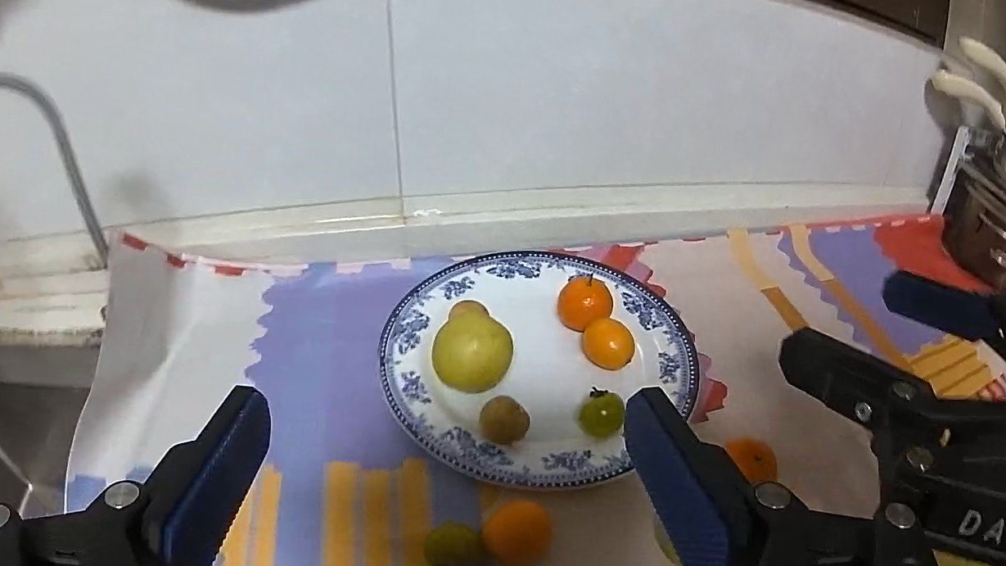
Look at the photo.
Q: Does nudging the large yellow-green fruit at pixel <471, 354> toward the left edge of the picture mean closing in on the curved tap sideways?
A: yes
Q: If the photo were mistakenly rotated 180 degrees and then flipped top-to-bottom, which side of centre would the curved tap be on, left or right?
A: right
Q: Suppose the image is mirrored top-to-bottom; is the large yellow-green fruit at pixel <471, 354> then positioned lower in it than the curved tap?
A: no
